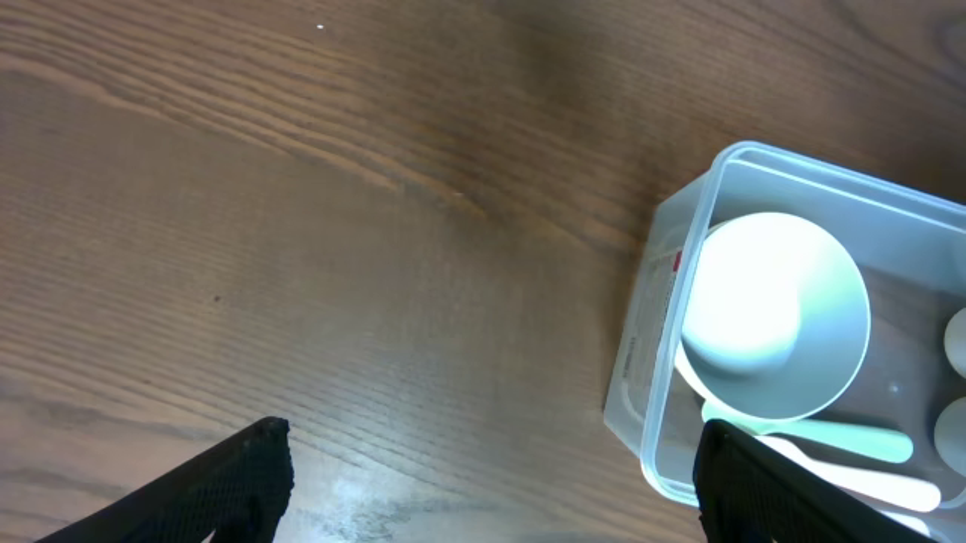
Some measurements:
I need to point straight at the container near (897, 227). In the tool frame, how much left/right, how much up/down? 0.242 m to the right, then 0.030 m down
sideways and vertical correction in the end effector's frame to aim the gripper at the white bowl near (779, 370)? 0.186 m to the right, then 0.120 m down
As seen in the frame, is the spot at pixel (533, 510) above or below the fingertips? below
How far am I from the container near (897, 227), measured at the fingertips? approximately 0.314 m
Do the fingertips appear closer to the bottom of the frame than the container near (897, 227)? yes
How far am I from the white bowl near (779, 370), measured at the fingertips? approximately 0.286 m
